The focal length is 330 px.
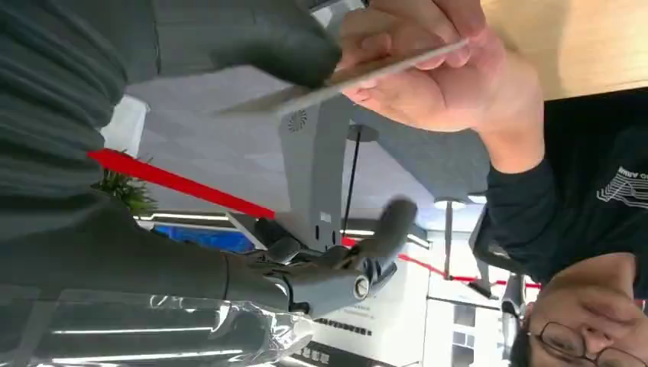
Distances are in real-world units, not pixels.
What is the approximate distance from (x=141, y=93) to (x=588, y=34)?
2.760 m

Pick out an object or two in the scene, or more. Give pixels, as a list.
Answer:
- card (359, 73)

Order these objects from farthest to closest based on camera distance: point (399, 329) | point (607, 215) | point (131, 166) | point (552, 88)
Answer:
1. point (399, 329)
2. point (131, 166)
3. point (607, 215)
4. point (552, 88)

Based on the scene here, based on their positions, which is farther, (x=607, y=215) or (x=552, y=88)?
(x=607, y=215)

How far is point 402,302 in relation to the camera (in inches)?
205.44

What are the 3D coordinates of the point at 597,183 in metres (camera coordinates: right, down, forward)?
(0.518, -0.004, 0.622)

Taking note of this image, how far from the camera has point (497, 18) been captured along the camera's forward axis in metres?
0.374

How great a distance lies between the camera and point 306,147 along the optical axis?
1.209 metres

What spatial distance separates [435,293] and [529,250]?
18.822 feet

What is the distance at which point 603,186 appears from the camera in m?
0.617

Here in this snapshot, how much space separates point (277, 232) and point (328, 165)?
0.316 meters

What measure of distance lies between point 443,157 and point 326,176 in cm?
179.9

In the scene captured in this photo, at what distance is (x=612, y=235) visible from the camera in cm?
60.5

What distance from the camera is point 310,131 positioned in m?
1.221

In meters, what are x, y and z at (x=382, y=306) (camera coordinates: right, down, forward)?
(0.934, 1.951, 5.347)

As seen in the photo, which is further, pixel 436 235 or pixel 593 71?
pixel 436 235

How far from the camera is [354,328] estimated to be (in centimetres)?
550.8

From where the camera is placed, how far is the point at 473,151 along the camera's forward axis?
2.531m
